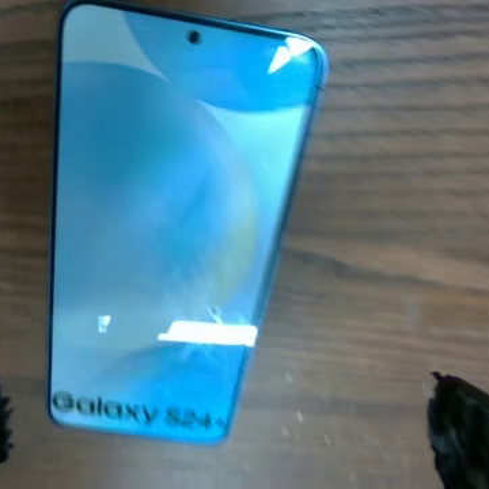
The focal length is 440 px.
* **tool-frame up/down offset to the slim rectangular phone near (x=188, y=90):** 5.7 centimeters up
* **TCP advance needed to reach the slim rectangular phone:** 6.1 centimeters
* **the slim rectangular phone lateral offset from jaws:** 0.4 centimeters left
